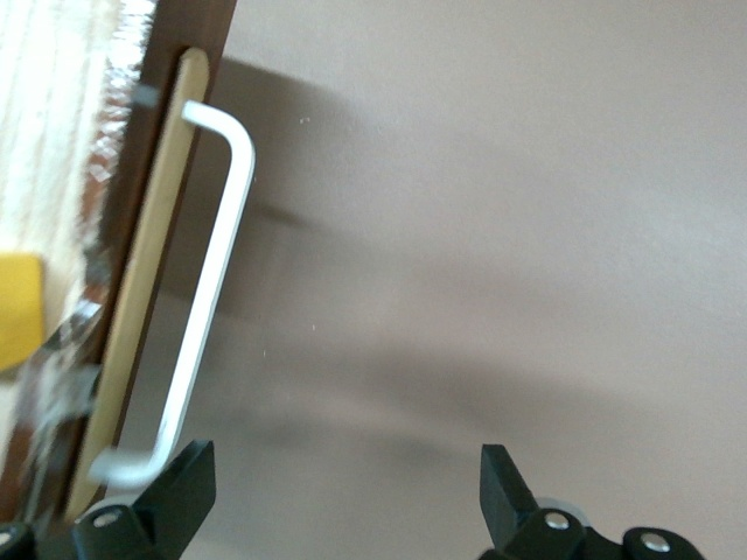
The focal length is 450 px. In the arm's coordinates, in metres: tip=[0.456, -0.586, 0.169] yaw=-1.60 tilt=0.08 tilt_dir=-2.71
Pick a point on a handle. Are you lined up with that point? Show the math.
Handle: at (211, 292)
Where the gripper would land: (354, 327)
Offset right in the image ≈ -0.061 m
Offset up in the image ≈ 0.053 m
Image right, in the arm's axes = (cos(yaw), sin(yaw)) = (cos(-1.60), sin(-1.60)) = (-0.029, -1.000)
Image up, in the arm's axes = (-sin(yaw), cos(yaw)) = (1.000, -0.029)
Move = offset right × image right + offset up × image up = -0.061 × (-0.029, -1.000) + 0.053 × (1.000, -0.029) = (0.055, 0.059) m
Goal = tip + move = (0.456, -0.586) + (0.055, 0.059) = (0.511, -0.527) m
Distance to move = √(0.055² + 0.059²) = 0.081 m
Lined up (within 0.02 m)? 0.081 ≥ 0.02, so no
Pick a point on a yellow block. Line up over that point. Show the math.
Yellow block: at (18, 309)
Where the gripper would land: (354, 327)
Offset right in the image ≈ -0.150 m
Offset up in the image ≈ 0.047 m
Image right, in the arm's axes = (cos(yaw), sin(yaw)) = (cos(-1.60), sin(-1.60)) = (-0.029, -1.000)
Image up, in the arm's axes = (-sin(yaw), cos(yaw)) = (1.000, -0.029)
Move = offset right × image right + offset up × image up = -0.150 × (-0.029, -1.000) + 0.047 × (1.000, -0.029) = (0.051, 0.149) m
Goal = tip + move = (0.456, -0.586) + (0.051, 0.149) = (0.507, -0.437) m
Distance to move = √(0.051² + 0.149²) = 0.157 m
Already lined up (within 0.02 m)? 0.157 ≥ 0.02, so no
